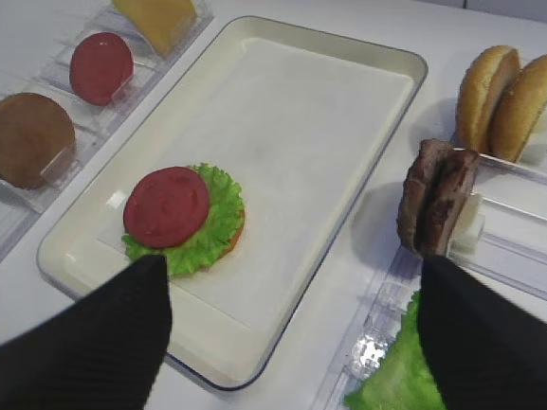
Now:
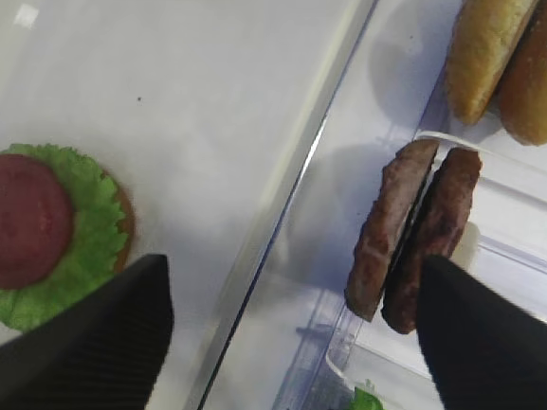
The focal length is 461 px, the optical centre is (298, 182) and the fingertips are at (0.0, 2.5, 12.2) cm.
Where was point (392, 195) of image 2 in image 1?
[426, 149]
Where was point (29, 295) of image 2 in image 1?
[168, 255]
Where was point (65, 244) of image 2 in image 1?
[200, 224]
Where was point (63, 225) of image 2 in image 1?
[202, 210]
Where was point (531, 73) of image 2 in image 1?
[504, 110]
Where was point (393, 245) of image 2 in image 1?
[427, 176]
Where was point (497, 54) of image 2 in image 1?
[481, 93]
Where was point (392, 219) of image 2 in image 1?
[427, 159]
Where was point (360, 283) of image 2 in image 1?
[407, 200]
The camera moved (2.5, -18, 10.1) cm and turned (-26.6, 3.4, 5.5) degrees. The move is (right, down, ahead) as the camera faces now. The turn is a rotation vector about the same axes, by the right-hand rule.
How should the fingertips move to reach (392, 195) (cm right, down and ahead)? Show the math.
In image 1: (426, 149)
Lens distortion: small
Corrected for the turn = (426, 149) rotated by (26.6, -3.4, -5.5) degrees = (399, -103)
Parallax in y = -103 - 195 = -298 px
Pixels from centre = -103 - 182 = -285 px
Depth = (focal length * move down - pixels from centre * move ahead) / parallax = (461 * (-18) - (-285) * 10.1) / (-298) = (-8298 - (-2878.5)) / (-298) = -5419.5 / (-298) = 18.2 cm
Right of the camera = (x - centre x) * depth / focal length = (392 - 298) * 18.2 / 461 = 3.7 cm
Down from the camera = (y - centre y) * depth / focal length = (195 - 182) * 18.2 / 461 = 0.5 cm
From the fingertips = (right, down, depth) - fingertips = (3.7, 0.5, 18.2) - (0.0, 2.5, 12.2) = (3.7, -2.0, 6.0) cm
Is that point where the fingertips would close? no
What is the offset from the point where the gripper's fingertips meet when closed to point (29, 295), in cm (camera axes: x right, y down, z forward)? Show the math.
In image 1: (168, 255)
Lens distortion: small
Corrected for the turn = (168, 255) rotated by (26.6, -3.4, -5.5) degrees = (130, 50)
Parallax in y = 50 - 295 = -245 px
Pixels from centre = 50 - 182 = -132 px
Depth = (focal length * move down - pixels from centre * move ahead) / parallax = (461 * (-18) - (-132) * 10.1) / (-245) = (-8298 - (-1333.2)) / (-245) = -6964.8 / (-245) = 28.4 cm
Right of the camera ~ -16.3 cm
Down from the camera ~ 6.9 cm
From the fingertips = (right, down, depth) - fingertips = (-16.3, 6.9, 28.4) - (0.0, 2.5, 12.2) = (-16.3, 4.4, 16.2) cm
Is that point where the fingertips would close? no
